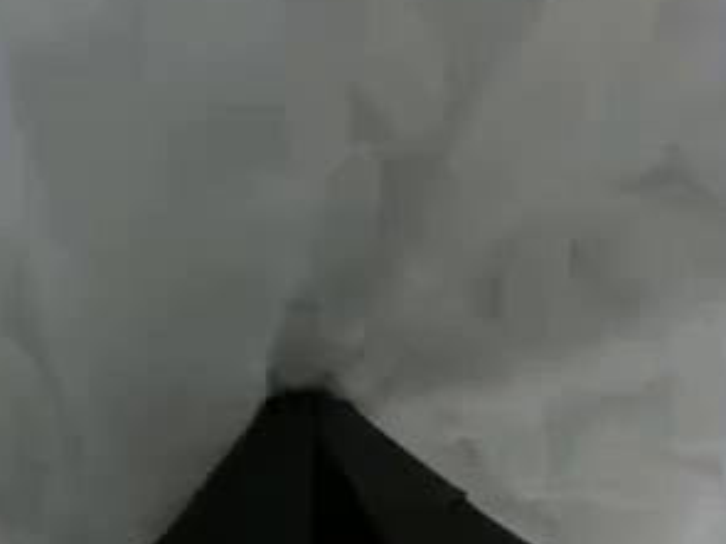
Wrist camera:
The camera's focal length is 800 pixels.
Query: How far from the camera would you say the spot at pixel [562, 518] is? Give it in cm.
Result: 12.7 centimetres or so.
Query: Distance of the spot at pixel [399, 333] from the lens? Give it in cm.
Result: It's 10.5 centimetres away.
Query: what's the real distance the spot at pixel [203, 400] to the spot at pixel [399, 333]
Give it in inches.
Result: The distance is about 1.1 inches.
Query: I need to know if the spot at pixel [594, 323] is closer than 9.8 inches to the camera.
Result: yes
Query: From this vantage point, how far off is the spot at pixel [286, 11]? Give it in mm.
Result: Maybe 84 millimetres.
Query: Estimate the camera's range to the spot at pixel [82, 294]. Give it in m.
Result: It's 0.093 metres away.
